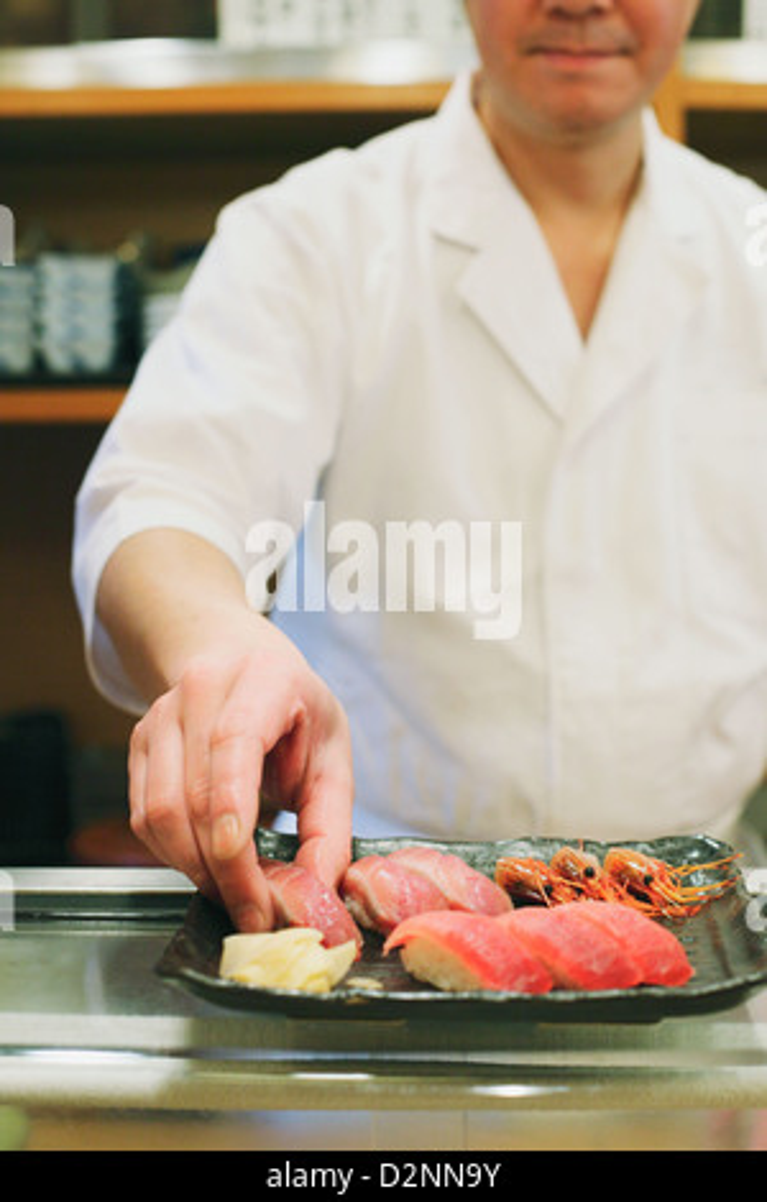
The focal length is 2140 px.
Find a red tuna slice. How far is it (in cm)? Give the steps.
Position in the image: (466, 955)
Edges: (392, 934), (550, 975)
Span in pixels = sqrt((550 - 392)**2 + (975 - 934)**2) = 163 px
Physical span ~ 6.5 cm
Depth = focal length * physical span / span in pixels = 2140 * 6.5 / 163 = 85.3 cm
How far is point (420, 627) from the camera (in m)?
1.252
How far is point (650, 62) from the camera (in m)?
1.181
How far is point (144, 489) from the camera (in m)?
1.137
